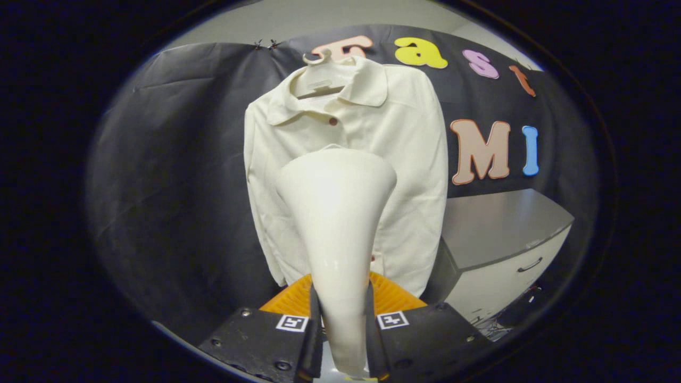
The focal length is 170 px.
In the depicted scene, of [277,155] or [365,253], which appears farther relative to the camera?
[277,155]

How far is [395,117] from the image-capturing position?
9.58 inches

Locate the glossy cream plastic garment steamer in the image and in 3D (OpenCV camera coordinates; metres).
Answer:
(337,223), at (-0.005, 0.020, 0.107)

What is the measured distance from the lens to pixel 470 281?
0.222 metres

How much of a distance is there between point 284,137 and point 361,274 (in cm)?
28.0

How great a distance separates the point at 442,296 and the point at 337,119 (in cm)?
45.5

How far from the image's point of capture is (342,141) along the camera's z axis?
10.54 inches

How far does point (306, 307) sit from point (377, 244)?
0.771 feet

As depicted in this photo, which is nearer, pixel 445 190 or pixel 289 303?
pixel 289 303

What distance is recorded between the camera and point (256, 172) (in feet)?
0.993

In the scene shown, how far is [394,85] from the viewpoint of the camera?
0.760 ft

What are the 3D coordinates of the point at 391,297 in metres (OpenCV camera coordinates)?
(0.029, 0.074, 0.087)

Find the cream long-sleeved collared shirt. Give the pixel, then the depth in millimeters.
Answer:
[372,138], 260 millimeters

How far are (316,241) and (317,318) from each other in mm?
58

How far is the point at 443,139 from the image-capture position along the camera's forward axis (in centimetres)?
24.4

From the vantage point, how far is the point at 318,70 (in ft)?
0.782

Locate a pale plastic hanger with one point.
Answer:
(322, 66)

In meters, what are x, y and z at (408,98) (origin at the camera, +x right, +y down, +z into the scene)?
(0.108, -0.193, 0.235)

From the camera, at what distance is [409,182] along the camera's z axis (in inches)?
10.21

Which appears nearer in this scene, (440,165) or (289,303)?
(289,303)

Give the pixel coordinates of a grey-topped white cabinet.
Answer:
[505,239]
